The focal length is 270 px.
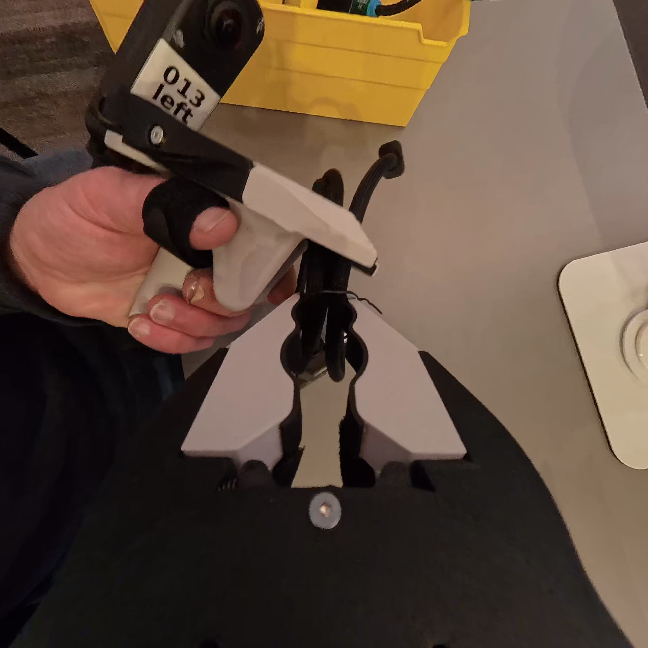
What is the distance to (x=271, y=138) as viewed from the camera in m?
0.297

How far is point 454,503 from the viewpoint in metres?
0.054

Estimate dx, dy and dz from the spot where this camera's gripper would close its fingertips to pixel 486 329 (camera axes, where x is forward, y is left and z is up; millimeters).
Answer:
(138, -174, -21)

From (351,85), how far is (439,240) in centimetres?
17.3

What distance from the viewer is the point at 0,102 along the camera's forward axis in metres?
0.988

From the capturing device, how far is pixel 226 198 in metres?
0.113

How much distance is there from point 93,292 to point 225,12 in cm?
16.0

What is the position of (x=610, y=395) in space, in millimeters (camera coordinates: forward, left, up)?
(286, -302, -75)

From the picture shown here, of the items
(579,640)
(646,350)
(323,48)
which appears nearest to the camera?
(579,640)

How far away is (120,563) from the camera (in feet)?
0.141

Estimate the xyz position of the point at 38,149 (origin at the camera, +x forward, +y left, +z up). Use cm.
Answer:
(98.8, 103.7, 63.6)

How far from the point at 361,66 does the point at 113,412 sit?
39.0cm

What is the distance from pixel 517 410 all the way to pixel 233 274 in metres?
0.314

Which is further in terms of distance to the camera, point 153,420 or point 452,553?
point 153,420

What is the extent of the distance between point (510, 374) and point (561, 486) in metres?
0.123

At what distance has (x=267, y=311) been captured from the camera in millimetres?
279

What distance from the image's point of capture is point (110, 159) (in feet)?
0.464

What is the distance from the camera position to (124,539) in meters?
0.049

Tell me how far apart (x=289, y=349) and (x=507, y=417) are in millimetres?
288

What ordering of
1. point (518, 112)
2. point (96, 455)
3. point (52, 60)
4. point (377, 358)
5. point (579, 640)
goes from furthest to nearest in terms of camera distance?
point (52, 60), point (518, 112), point (96, 455), point (377, 358), point (579, 640)

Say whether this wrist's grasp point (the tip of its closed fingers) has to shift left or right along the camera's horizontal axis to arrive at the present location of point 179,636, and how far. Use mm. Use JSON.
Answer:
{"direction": "left", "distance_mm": 20}

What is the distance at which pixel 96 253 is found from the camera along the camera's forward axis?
0.429ft

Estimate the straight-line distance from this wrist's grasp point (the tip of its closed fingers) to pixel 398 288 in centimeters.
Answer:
16.1

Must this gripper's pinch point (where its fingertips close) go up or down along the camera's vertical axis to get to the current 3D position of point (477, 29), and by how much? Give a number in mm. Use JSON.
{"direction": "up", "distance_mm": 333}

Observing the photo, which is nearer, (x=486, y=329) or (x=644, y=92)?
(x=486, y=329)

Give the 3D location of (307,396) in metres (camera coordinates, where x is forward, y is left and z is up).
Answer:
(0.275, 0.017, -0.073)

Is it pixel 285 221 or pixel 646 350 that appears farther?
pixel 646 350
